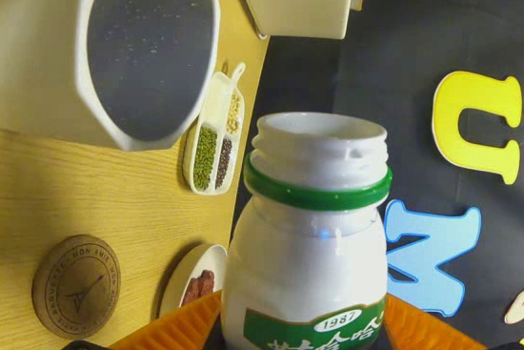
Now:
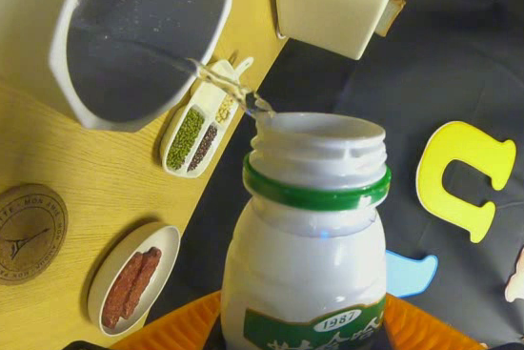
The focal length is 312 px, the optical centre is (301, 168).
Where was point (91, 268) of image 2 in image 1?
[154, 304]
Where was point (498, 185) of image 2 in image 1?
[514, 122]
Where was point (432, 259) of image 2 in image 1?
[473, 212]
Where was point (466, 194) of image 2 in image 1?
[486, 138]
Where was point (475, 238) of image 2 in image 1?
[509, 180]
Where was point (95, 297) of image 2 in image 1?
hidden
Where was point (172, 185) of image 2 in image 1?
[205, 205]
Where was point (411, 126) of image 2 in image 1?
[412, 87]
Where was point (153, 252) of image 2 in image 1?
[206, 274]
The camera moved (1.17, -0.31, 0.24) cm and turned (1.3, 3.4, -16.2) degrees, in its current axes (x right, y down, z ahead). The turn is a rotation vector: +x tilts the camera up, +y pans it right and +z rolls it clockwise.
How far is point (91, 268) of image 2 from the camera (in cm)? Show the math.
Same point in image 1: (154, 304)
Lens distortion: too large to triangulate
Estimated depth ≈ 28.1 cm
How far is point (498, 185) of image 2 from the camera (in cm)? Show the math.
Same point in image 1: (514, 122)
Lens distortion: too large to triangulate
Estimated depth ≈ 79.2 cm
